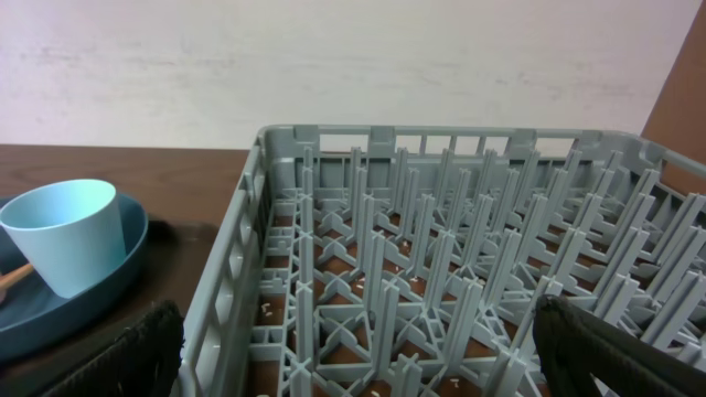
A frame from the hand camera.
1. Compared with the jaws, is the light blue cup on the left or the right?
left
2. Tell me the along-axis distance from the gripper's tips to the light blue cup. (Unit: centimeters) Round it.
16
